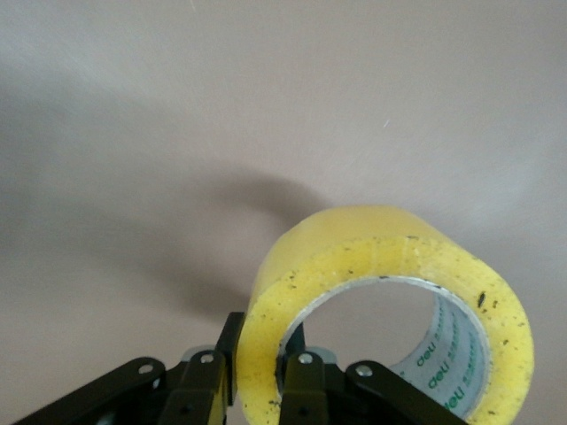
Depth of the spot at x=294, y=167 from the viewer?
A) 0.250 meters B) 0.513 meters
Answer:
A
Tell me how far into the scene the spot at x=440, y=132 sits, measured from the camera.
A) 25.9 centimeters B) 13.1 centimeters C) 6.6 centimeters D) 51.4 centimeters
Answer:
A
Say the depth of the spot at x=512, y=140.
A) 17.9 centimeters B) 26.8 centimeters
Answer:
B
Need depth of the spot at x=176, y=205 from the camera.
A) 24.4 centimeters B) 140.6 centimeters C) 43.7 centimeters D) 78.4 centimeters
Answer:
A
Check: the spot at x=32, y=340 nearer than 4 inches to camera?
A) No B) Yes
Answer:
A
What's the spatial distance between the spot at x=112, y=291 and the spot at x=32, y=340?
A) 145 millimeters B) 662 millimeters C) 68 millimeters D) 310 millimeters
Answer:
C
